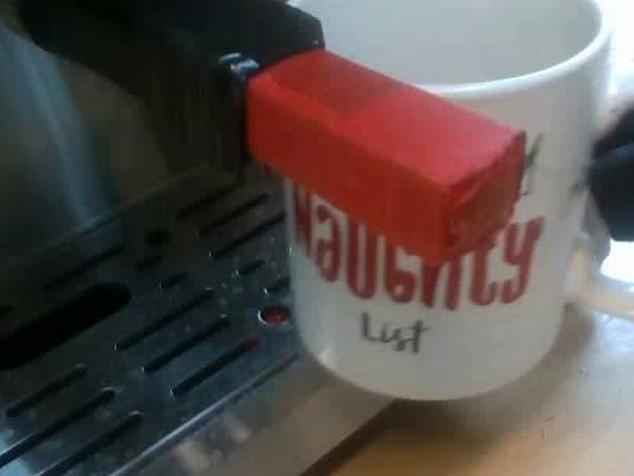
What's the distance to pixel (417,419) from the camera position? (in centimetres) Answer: 35.9 cm.
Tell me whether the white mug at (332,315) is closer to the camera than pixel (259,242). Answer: Yes.
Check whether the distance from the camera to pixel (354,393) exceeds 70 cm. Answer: No.
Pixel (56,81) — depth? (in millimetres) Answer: 341 mm.
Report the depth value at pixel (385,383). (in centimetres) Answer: 27.0 cm.
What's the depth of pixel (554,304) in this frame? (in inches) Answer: 10.5 in.
